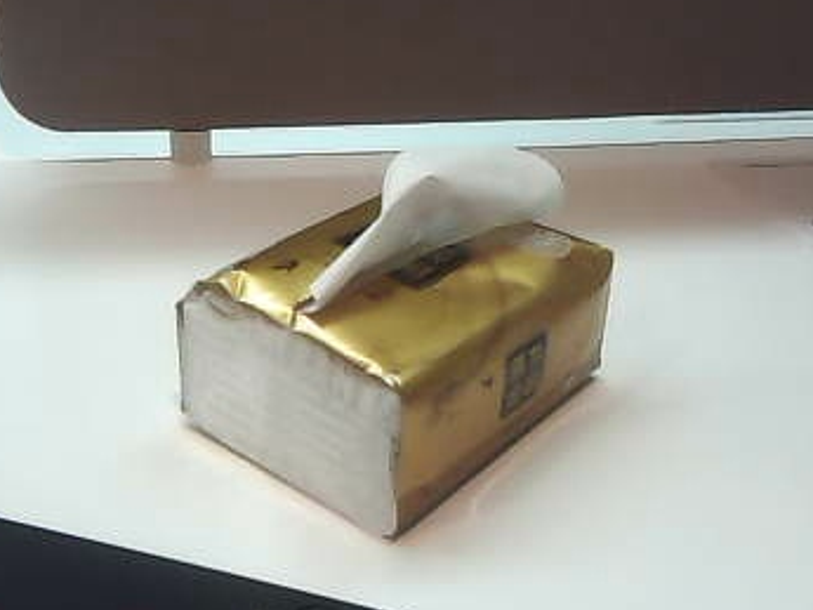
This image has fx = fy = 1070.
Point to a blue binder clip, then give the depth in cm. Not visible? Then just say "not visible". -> not visible
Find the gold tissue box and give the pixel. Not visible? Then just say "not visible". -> 399,359
